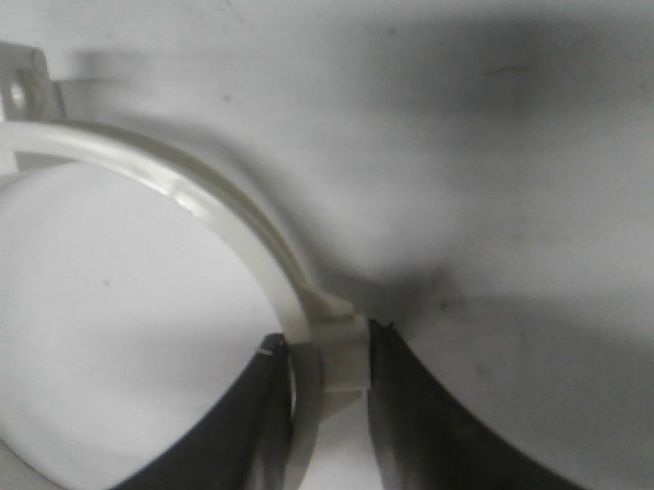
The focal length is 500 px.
The spot at (545,114) appears at a camera distance of 116 mm.
Along the camera's viewing axis, the spot at (184,428) is 148 mm out.
The camera sees the spot at (271,74) at a depth of 122 mm.
The distance from the camera to the spot at (78,372) is 149 mm.
By my estimate, the spot at (470,21) is 114 mm from the camera.
The distance separating the spot at (470,21) and the spot at (271,74) is roughly 47 mm.
